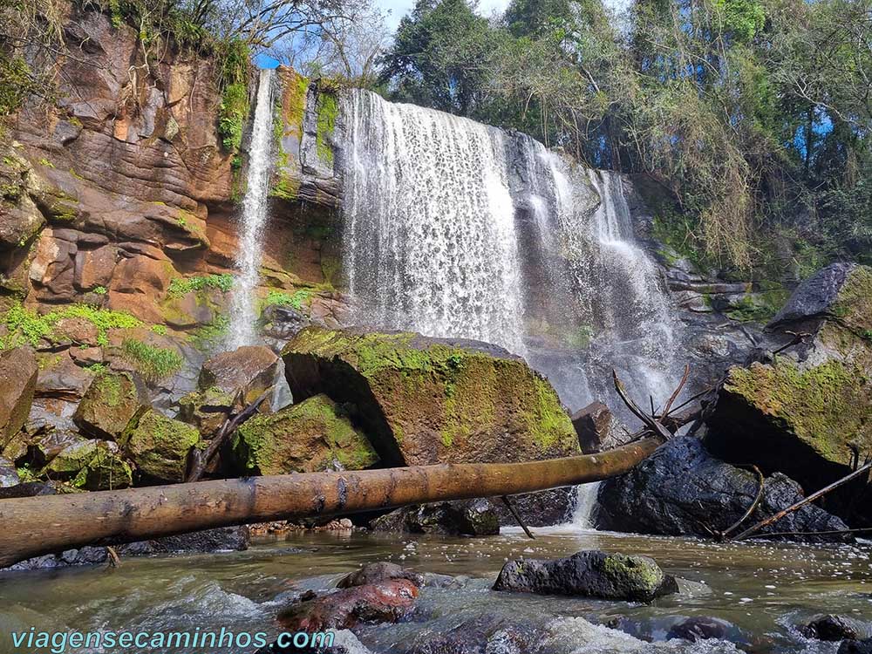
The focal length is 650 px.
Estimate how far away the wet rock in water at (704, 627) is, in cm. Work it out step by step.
Edge pixels: (667, 632), (733, 627)
True size ≈ 29.7 cm
Size in pixels = sqrt((733 - 667)^2 + (632 - 627)^2) = 66 px
Depth = focal length * true size / size in pixels = 650 * 29.7 / 66 = 292.5 cm
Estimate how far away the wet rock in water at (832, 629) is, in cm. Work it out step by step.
Edge pixels: (800, 629), (855, 629)
True size ≈ 24.3 cm
Size in pixels = 855 - 800 = 55 px
Depth = focal length * true size / size in pixels = 650 * 24.3 / 55 = 287.2 cm
